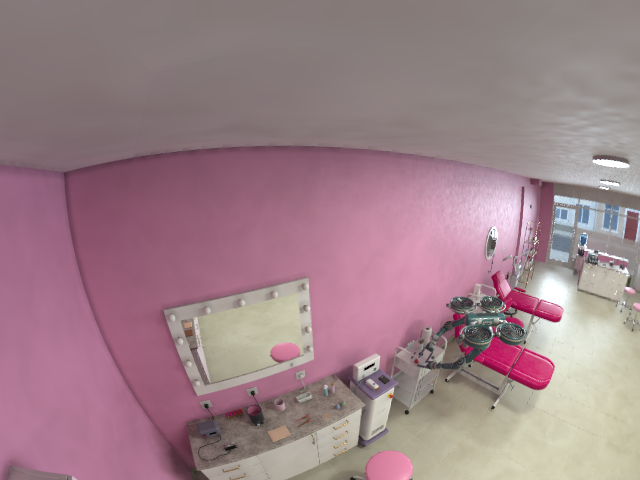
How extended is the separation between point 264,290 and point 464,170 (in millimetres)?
2708

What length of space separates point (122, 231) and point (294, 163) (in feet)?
3.731

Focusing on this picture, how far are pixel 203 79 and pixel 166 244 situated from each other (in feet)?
3.613

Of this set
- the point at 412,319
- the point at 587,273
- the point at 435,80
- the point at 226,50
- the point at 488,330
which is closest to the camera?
the point at 226,50

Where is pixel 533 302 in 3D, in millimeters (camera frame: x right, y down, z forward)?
(3666, 1073, 3004)

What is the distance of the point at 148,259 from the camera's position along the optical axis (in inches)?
46.06

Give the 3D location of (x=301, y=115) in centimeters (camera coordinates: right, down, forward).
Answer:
(-6.4, -43.3, 77.9)

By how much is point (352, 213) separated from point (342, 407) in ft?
5.166

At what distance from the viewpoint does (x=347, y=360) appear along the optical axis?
2.150m

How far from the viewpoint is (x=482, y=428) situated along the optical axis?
5.837ft

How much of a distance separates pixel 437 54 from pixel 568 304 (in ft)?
22.399

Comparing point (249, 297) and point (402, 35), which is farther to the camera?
point (249, 297)

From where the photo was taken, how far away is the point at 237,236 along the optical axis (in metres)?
1.431

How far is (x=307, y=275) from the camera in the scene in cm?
173.9

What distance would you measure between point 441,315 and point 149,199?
3.416m

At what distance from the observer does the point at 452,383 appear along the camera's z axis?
102.73 inches

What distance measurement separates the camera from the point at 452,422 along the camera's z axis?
2.001m

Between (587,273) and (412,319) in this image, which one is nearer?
(412,319)

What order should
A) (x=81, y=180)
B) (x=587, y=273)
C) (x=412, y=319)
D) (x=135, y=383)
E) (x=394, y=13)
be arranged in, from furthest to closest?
(x=587, y=273), (x=412, y=319), (x=135, y=383), (x=81, y=180), (x=394, y=13)

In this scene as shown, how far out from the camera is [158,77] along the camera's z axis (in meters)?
0.324

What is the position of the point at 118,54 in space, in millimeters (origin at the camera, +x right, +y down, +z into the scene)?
(-304, -280, 203)

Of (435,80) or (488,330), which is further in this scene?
(488,330)

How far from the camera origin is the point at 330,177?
168.4cm
